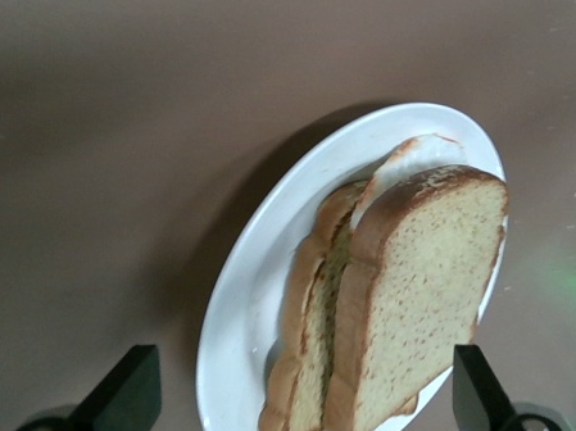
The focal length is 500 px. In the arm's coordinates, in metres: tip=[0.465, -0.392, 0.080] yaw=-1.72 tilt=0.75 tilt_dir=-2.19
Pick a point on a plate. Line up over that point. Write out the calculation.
Plate: pixel (245, 329)
Spot straight below the gripper: (221, 275)
Offset right in the image ~ 0.012 m
Offset up in the image ~ -0.040 m
Image right, in the arm's axes = (cos(yaw), sin(yaw)) = (cos(-1.72), sin(-1.72)) = (-0.149, -0.989)
Image up, in the arm's axes = (-sin(yaw), cos(yaw)) = (0.989, -0.149)
Move = offset right * image right + offset up * image up = 0.012 * (-0.149, -0.989) + (-0.040) * (0.989, -0.149) = (-0.041, -0.006) m
Target = tip + move = (0.465, -0.392) + (-0.041, -0.006) = (0.424, -0.398) m
Distance to move = sqrt((-0.041)**2 + (-0.006)**2) = 0.041 m
Lined up before the move (within 0.02 m)? 0.041 >= 0.02, so no
